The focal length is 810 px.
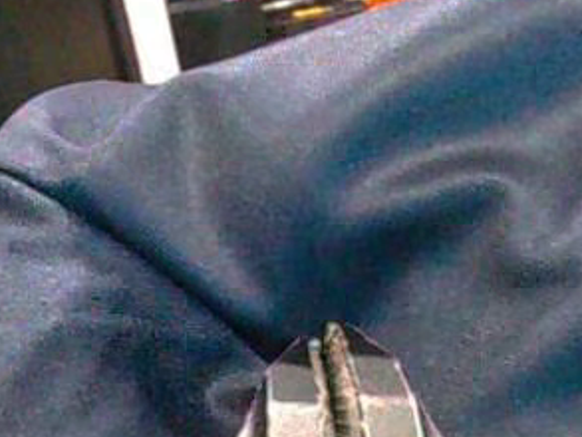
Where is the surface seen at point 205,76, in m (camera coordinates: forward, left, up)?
(0.136, 0.014, 0.024)

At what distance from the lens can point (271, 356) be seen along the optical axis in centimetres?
11.8

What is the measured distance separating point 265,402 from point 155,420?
0.029 meters

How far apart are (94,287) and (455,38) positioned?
0.218ft

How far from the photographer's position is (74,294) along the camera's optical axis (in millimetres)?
116

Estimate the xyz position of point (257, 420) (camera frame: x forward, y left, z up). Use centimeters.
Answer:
(8.3, 0.4, -2.1)

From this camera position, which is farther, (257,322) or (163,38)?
(163,38)

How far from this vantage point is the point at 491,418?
10.5cm

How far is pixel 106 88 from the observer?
172 millimetres

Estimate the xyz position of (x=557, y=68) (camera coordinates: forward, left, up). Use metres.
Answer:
(0.126, -0.039, 0.022)

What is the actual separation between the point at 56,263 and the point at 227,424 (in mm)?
36

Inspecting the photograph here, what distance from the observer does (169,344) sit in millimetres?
116

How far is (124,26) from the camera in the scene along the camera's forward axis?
41.75 inches

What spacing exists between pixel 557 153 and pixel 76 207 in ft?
0.238

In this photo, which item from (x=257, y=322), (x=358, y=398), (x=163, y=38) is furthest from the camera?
(x=163, y=38)

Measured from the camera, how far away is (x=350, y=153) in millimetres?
121

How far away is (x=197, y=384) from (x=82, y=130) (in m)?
0.056

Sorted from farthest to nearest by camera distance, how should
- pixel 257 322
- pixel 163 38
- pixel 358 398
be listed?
pixel 163 38 > pixel 257 322 > pixel 358 398

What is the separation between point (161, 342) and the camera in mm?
116

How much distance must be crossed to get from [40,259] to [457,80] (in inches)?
2.69

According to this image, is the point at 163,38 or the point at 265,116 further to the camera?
the point at 163,38

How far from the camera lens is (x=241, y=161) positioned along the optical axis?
125 mm

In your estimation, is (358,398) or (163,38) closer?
(358,398)
